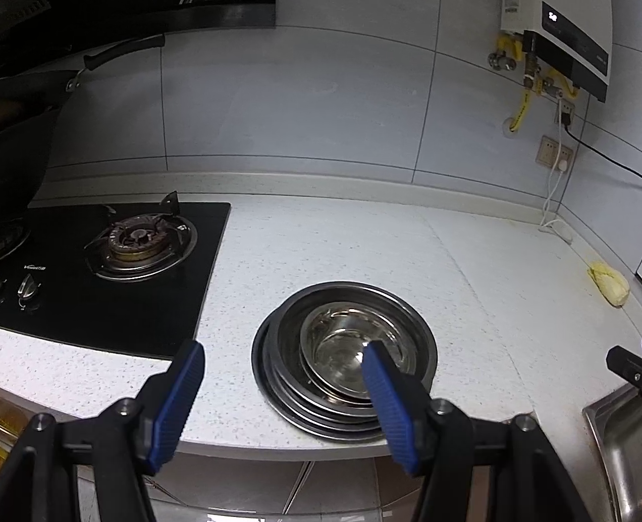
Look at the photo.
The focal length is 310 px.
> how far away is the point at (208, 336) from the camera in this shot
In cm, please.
35.5 cm.
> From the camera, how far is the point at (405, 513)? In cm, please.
It's about 70.6 cm away.
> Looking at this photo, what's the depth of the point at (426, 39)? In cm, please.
Close to 52.1 cm.
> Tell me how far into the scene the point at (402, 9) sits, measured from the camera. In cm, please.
The point at (402, 9) sits about 47.8 cm away.
